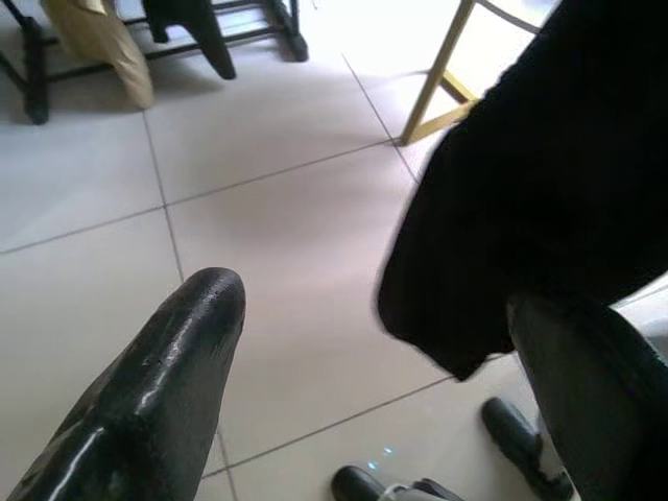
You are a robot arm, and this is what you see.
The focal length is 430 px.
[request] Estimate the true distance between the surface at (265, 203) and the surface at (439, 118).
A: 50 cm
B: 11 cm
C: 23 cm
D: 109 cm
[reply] A: 50 cm
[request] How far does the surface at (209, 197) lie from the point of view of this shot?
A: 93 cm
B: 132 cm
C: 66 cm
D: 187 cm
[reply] A: 93 cm
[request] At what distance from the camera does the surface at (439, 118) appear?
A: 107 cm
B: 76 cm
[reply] A: 107 cm
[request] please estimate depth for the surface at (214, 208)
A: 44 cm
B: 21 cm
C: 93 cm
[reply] C: 93 cm
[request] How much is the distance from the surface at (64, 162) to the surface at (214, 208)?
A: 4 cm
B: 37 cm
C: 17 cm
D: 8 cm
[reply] B: 37 cm
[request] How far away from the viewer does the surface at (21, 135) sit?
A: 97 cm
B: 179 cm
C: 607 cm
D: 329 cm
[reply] A: 97 cm
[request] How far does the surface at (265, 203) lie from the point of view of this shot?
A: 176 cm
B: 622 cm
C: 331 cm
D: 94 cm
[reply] D: 94 cm
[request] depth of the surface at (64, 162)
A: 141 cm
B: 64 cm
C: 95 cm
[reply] C: 95 cm
